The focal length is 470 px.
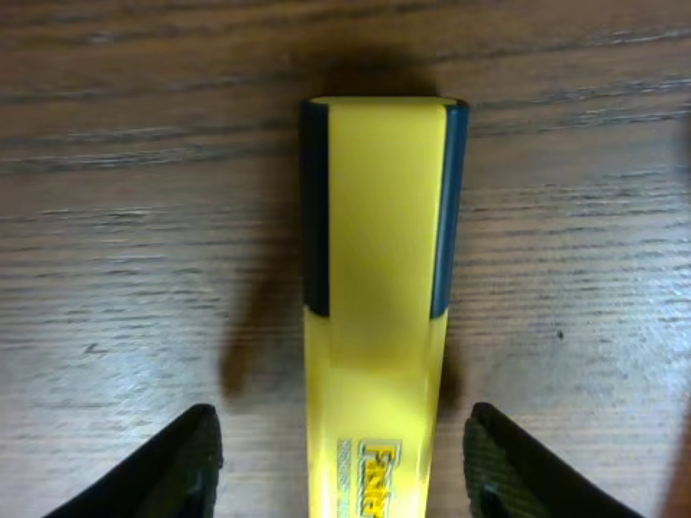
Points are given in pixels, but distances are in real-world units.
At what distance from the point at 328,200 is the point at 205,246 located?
0.032 m

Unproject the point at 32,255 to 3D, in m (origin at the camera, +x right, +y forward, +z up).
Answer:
(-0.060, 0.088, 0.001)

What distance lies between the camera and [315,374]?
0.081 metres

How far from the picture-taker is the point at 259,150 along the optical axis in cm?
7.8

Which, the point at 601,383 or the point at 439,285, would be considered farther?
the point at 601,383

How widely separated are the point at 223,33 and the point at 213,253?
38 mm

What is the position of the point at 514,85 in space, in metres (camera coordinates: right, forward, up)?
(0.026, 0.073, 0.027)

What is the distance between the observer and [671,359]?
93mm

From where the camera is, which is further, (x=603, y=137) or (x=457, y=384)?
(x=457, y=384)

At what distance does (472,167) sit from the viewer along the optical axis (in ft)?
0.258

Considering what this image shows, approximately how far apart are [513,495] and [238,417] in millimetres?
60

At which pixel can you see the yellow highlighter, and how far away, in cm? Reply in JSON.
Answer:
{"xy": [379, 274], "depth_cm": 7.0}

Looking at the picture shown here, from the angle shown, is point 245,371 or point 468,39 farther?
point 245,371

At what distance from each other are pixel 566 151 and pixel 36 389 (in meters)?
0.117

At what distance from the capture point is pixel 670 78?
0.235ft

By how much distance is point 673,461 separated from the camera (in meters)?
0.105

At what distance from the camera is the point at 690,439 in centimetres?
10.2

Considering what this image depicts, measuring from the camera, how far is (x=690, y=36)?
0.069 meters
